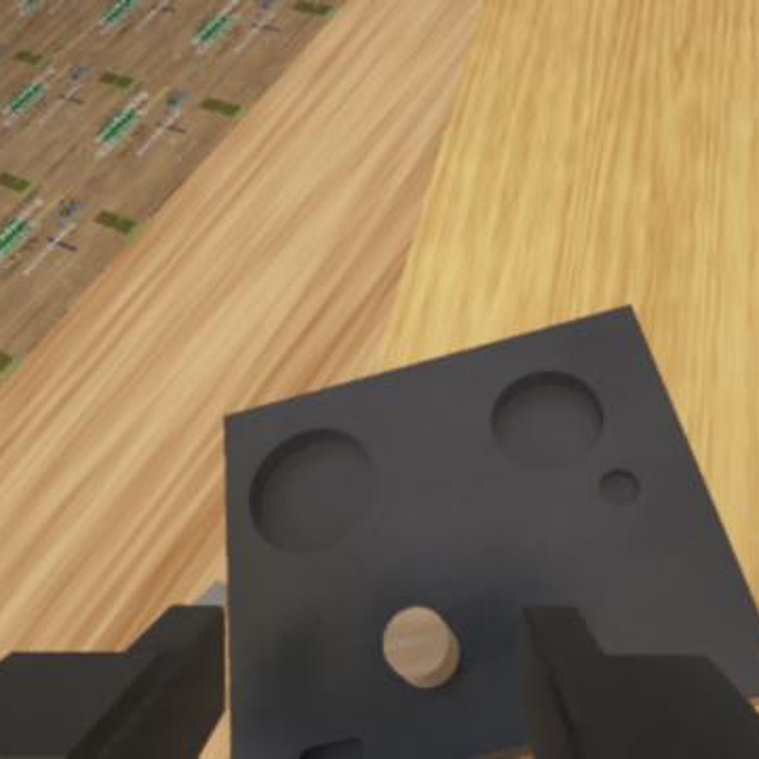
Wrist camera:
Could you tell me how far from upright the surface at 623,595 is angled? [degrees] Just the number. 90
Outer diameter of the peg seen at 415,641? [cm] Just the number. 2
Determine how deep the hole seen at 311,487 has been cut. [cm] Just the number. 1
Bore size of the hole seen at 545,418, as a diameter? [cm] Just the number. 4
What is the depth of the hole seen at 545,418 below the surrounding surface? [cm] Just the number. 1
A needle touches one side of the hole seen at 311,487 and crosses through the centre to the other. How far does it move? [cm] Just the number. 5
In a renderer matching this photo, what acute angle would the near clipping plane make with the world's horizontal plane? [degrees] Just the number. 36
